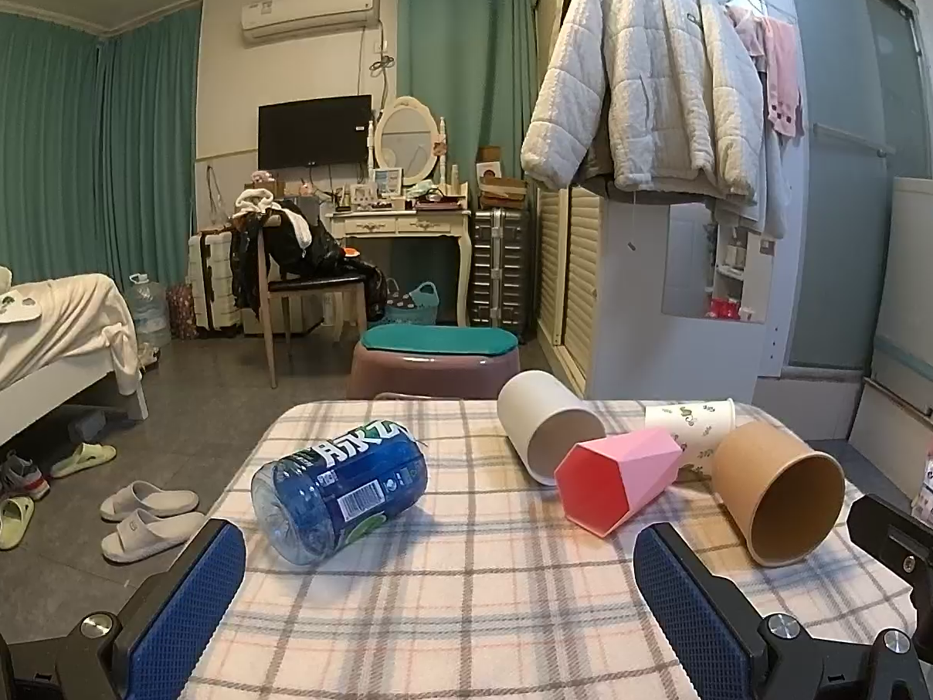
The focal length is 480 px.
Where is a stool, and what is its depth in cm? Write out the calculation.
Pixel: (436, 355)
Edges: (352, 361), (519, 362)
Size in the image = sqrt((519 - 352)^2 + (362 - 361)^2) = 167 px
Physical size ≈ 31.6 cm
Depth = focal length * physical size / size in the image = 480 * 31.6 / 167 = 90.8 cm
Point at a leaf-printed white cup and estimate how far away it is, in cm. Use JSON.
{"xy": [691, 429], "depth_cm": 35.6}
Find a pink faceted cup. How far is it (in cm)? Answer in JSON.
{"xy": [614, 474], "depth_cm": 29.5}
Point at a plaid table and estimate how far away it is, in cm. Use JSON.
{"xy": [456, 619], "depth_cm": 24.9}
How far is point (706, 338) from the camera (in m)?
1.28
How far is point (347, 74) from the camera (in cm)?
240.7
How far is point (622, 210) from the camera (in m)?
1.17
